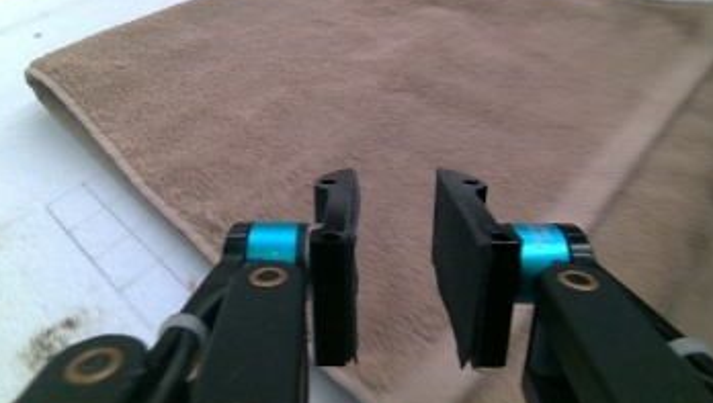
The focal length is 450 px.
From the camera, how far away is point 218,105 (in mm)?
265

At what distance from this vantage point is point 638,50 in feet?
0.98

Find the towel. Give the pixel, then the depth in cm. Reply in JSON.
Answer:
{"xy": [410, 72], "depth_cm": 28.3}

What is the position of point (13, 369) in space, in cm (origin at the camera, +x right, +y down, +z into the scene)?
(-12.9, 6.3, 16.7)

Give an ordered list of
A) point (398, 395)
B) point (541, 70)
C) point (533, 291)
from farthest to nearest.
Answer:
point (541, 70)
point (398, 395)
point (533, 291)

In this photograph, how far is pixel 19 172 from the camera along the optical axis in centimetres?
23.3

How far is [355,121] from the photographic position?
257 millimetres

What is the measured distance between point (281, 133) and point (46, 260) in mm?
128

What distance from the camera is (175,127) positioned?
253 millimetres

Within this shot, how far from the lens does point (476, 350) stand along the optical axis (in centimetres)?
8.1

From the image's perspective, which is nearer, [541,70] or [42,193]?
[42,193]

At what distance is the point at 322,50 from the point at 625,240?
21.1cm

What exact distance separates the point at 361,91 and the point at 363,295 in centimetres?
13.9

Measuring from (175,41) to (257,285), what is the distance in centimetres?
28.4

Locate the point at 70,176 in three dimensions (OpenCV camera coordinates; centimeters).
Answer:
(-15.1, -1.3, 23.1)

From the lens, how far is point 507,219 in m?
0.21

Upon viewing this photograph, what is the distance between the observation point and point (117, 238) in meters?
0.21

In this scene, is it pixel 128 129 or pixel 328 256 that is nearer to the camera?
pixel 328 256
